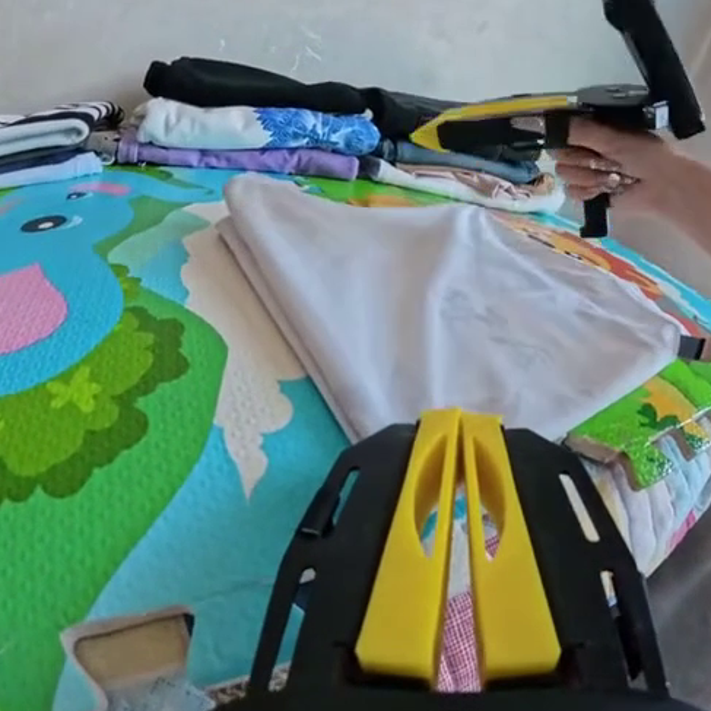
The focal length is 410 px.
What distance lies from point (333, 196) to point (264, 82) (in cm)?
27.1

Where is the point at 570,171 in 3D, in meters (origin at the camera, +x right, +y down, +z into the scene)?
(0.159, -0.152, 0.280)

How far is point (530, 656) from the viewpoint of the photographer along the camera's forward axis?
5.0 centimetres

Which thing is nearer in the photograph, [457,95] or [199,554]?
[199,554]

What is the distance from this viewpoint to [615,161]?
252 millimetres

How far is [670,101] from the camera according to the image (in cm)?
20.7

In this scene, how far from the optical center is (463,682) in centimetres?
13.1

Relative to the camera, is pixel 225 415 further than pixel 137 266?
No

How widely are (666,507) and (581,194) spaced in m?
0.251

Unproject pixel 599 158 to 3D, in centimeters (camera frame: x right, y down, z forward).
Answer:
(17.4, -15.8, 25.8)

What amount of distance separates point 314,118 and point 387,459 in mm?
619

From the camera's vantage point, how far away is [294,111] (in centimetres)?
57.7

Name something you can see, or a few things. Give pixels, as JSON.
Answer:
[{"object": "cartoon play mat", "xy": [9, 380]}, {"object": "white short sleeve", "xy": [447, 307]}]

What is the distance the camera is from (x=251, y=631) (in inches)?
4.34

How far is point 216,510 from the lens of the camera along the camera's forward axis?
0.141m

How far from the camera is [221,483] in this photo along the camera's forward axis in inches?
5.91

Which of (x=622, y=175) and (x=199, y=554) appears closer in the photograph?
(x=199, y=554)

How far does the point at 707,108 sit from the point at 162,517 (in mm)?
2027
